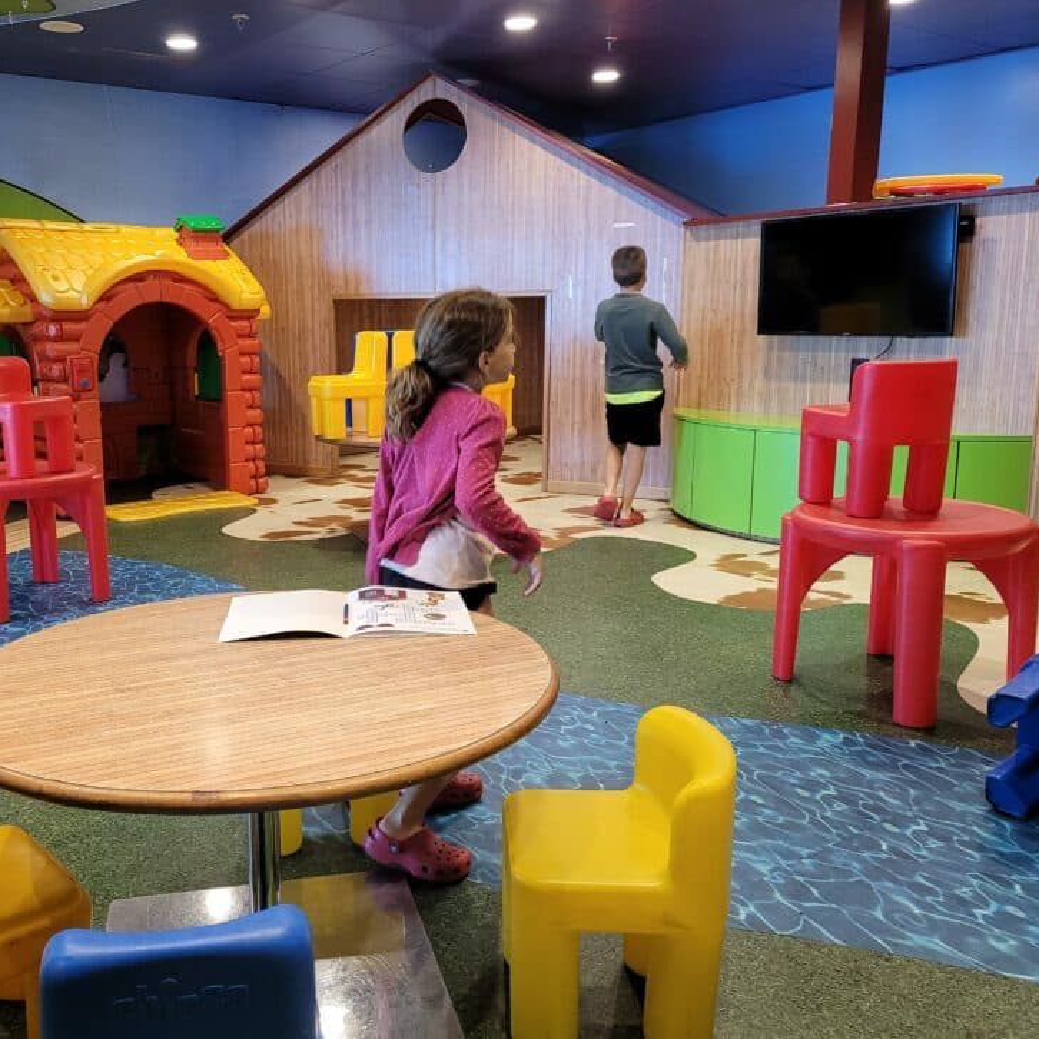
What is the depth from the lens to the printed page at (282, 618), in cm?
215.2
